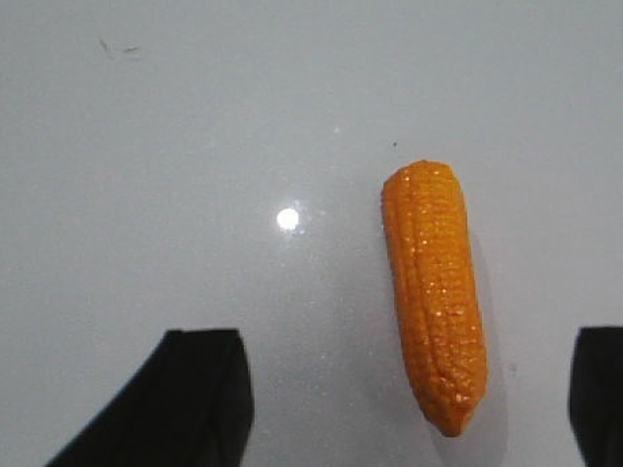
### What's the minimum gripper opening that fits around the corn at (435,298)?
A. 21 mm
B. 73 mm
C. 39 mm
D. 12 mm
C. 39 mm

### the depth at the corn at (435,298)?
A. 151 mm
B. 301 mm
B. 301 mm

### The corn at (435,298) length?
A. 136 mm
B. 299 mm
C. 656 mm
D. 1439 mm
A. 136 mm

